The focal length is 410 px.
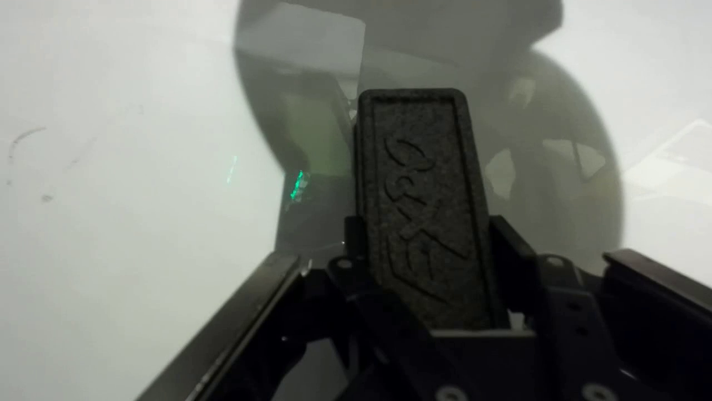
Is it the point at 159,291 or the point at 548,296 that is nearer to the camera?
the point at 548,296

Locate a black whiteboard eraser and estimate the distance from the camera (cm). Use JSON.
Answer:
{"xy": [422, 189], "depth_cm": 15.8}

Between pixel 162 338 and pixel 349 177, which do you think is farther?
pixel 349 177

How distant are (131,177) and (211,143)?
3.9 centimetres

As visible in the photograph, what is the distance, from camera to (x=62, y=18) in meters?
0.225

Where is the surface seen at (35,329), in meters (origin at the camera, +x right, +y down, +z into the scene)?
(-0.126, 0.051, 0.162)

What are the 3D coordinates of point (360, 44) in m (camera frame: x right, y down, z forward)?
(0.003, -0.089, 0.233)

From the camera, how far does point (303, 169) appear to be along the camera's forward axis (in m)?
0.200

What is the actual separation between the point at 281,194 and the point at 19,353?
0.119 meters

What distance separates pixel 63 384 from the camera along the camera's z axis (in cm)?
15.6

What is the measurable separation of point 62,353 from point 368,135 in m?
0.148

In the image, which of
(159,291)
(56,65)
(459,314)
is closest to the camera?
(459,314)

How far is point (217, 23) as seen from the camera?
0.747 ft

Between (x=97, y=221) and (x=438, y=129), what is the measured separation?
15.4 centimetres

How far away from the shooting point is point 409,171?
0.527 ft

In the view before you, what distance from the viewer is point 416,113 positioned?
0.173m

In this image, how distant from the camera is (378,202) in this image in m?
0.154

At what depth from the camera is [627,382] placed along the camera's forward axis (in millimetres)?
72
